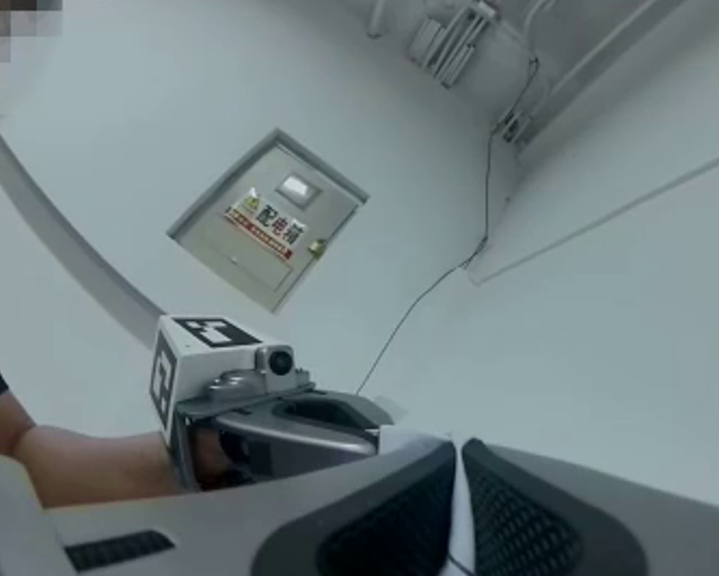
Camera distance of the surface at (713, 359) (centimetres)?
~19.8 centimetres
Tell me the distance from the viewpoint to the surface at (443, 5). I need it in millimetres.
~1197 millimetres
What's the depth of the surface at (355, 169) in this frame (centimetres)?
~127.0 centimetres
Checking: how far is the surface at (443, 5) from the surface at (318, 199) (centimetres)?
~107.6 centimetres
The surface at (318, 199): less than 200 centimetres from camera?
yes
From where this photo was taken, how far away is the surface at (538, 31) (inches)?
~39.9 inches
